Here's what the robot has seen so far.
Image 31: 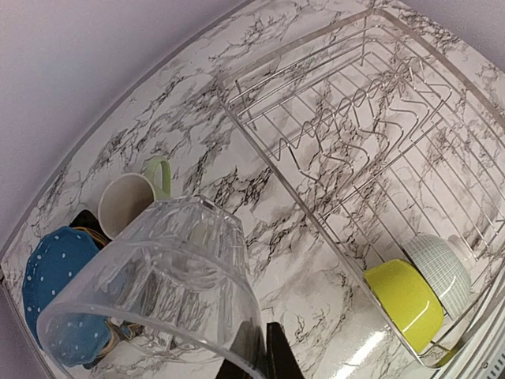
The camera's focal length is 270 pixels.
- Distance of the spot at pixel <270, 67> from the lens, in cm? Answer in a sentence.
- The depth is 43.5 cm.
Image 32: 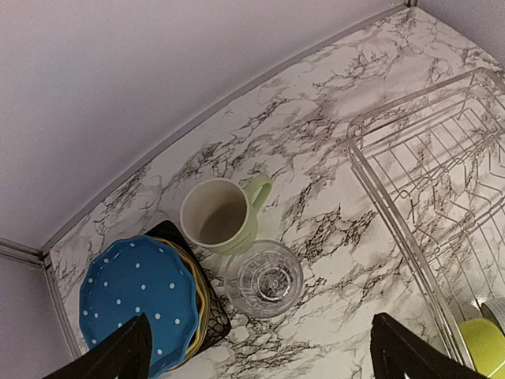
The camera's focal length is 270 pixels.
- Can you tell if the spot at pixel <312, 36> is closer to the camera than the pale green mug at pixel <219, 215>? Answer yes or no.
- No
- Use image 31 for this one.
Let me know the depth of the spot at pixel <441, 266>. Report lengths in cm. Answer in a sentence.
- It's 20.9 cm away.
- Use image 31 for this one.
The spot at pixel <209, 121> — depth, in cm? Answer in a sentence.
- The spot at pixel <209, 121> sits about 41.4 cm away.
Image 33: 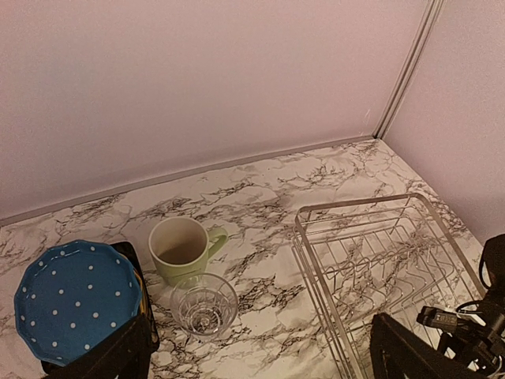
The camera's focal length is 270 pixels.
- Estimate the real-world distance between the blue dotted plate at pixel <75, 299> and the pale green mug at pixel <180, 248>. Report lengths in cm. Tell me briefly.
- roughly 17.8 cm
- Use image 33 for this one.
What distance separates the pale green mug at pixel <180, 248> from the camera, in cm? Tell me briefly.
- Depth: 38.9 cm.
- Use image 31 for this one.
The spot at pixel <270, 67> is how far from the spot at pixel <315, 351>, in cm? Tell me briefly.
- Around 45.1 cm, point to point.
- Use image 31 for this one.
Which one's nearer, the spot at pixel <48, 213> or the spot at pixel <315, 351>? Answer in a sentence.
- The spot at pixel <315, 351> is nearer the lens.
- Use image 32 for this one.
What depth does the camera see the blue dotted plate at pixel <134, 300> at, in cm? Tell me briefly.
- Around 31.7 cm.
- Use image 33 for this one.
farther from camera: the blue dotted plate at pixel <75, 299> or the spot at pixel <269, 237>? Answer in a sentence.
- I'd go with the spot at pixel <269, 237>.
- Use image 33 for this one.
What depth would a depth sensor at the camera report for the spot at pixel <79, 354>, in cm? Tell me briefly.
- Estimated at 24.1 cm.
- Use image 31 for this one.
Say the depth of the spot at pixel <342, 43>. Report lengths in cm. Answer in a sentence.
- The depth is 43.9 cm.
